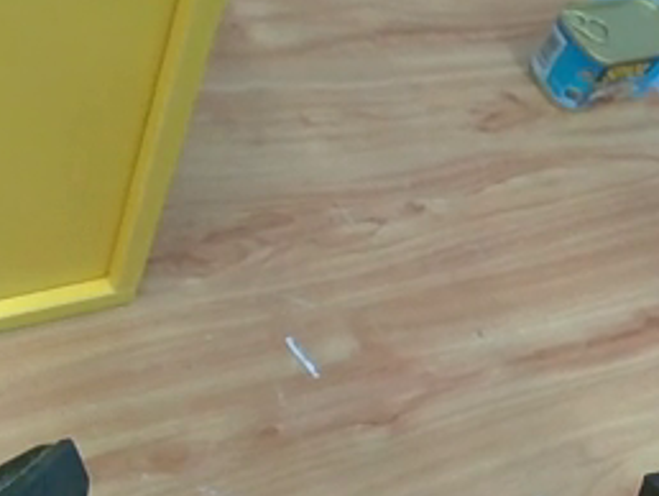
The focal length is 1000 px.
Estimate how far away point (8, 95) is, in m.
0.340
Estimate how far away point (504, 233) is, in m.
0.601
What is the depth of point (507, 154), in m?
0.640
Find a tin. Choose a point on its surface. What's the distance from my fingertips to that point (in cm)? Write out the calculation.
Where the fingertips would meet: pixel (358, 486), depth ≈ 14.9 cm
Tin: pixel (606, 47), depth ≈ 65.9 cm
Ahead = object depth - fingertip depth = 65.9 - 14.9 = 51.0 cm
Right of the fingertips ≈ 16.2 cm
Down from the fingertips ≈ -22.7 cm
Total distance = sqrt(ahead^2 + right^2 + down^2) = sqrt(51.0^2 + 16.2^2 + (-22.7)^2) = 58.1 cm
